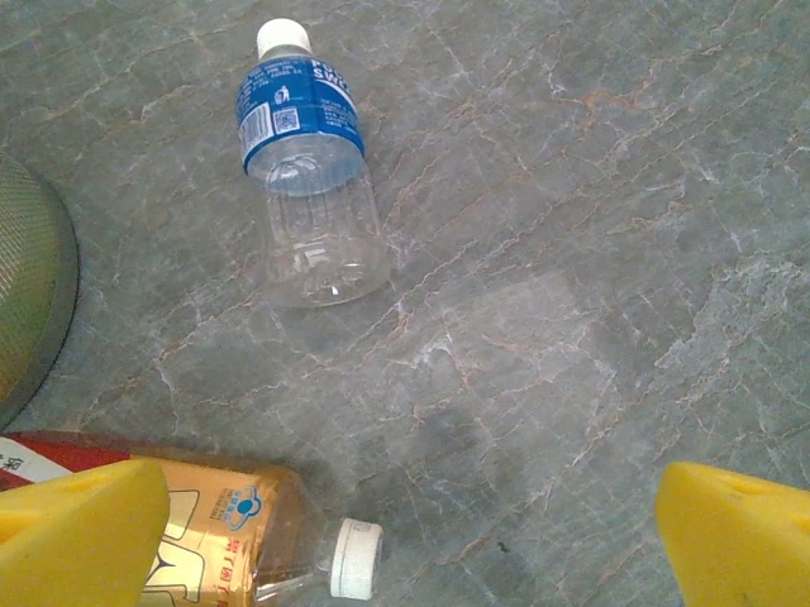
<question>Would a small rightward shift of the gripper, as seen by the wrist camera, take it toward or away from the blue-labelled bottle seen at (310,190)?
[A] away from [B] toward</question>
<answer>A</answer>
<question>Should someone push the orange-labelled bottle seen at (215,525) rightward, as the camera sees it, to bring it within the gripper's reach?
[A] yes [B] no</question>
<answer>A</answer>
